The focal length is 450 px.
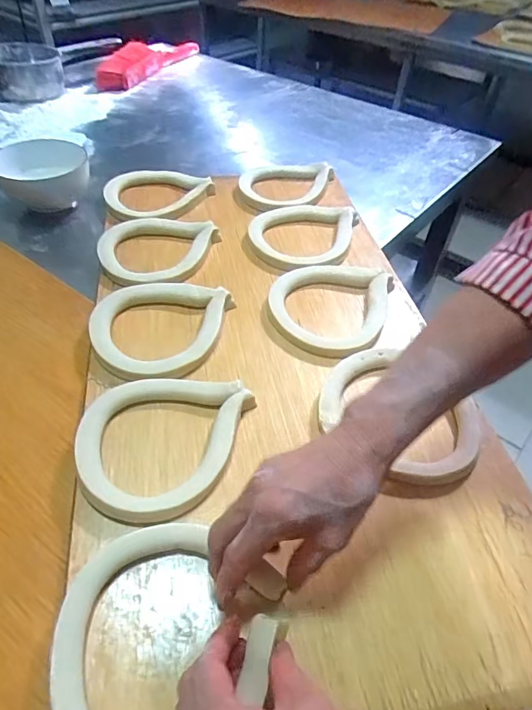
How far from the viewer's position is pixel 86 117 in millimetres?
1040

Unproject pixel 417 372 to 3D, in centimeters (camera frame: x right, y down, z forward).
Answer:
(10.3, 1.2, 31.0)

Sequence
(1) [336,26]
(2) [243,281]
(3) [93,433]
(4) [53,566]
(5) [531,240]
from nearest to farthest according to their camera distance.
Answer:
(5) [531,240] → (4) [53,566] → (3) [93,433] → (2) [243,281] → (1) [336,26]

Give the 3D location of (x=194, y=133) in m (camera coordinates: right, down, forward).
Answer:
(-0.153, -0.471, 0.979)

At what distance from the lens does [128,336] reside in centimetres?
55.6

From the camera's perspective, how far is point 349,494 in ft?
0.938

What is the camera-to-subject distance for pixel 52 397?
1.550 ft

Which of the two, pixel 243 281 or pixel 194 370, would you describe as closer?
pixel 194 370

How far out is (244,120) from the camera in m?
1.072

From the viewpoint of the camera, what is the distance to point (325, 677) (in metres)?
0.311

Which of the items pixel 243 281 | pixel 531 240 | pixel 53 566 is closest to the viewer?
pixel 531 240

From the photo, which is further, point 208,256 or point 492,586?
point 208,256

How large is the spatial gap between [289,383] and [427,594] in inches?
9.24

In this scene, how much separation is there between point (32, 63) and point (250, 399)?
1.039 metres

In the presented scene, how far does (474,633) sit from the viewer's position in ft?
1.110

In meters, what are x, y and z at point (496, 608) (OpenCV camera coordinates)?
(0.178, 0.197, 0.350)

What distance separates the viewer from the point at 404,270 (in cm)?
122.1

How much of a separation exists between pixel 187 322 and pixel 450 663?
0.421 m

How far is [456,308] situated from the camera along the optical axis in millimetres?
325

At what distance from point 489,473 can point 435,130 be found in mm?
873

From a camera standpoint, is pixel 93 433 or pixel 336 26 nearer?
pixel 93 433

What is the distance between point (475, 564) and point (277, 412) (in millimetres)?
218

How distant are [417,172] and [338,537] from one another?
2.621 feet
